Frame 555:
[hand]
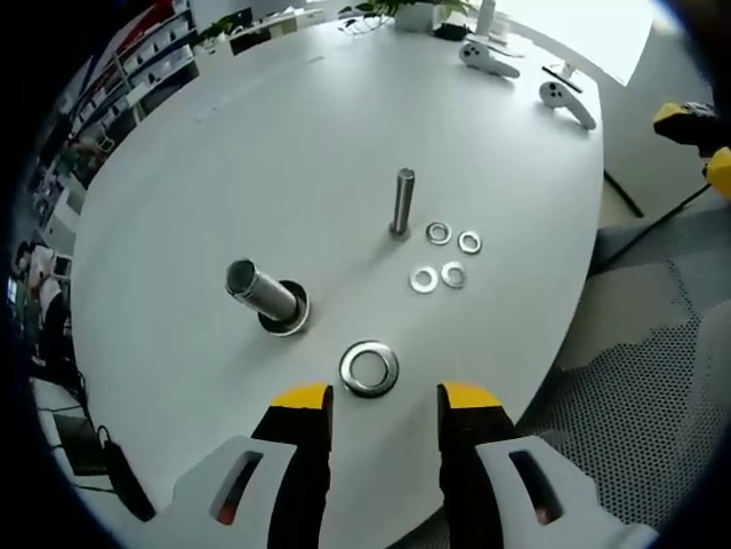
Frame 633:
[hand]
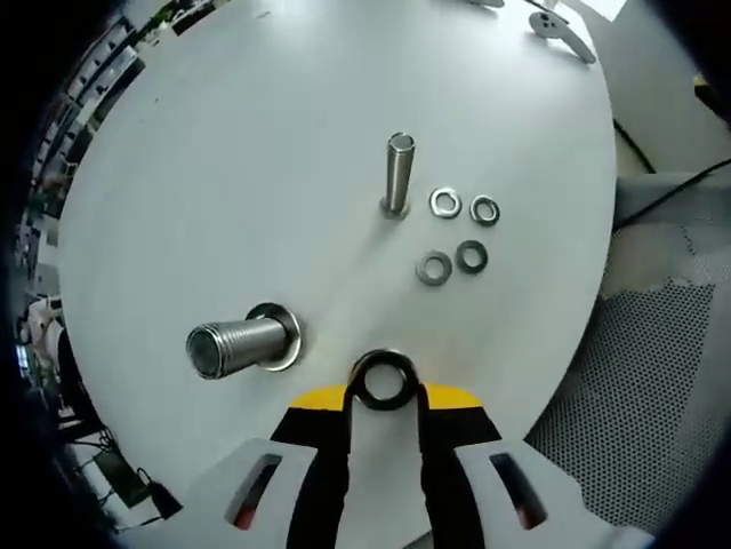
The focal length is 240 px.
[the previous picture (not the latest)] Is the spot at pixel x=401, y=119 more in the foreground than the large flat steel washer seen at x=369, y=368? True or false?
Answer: false
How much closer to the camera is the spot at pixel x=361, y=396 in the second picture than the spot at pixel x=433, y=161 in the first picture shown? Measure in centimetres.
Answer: 8.6
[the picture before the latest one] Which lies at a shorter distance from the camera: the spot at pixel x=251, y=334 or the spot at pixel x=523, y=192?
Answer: spot at pixel x=251, y=334
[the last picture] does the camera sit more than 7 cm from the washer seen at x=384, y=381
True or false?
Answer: true
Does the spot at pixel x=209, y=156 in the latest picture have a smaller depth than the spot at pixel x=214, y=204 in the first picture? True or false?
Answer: true
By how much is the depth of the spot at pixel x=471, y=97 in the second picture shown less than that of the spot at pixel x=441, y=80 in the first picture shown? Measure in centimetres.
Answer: 14.3
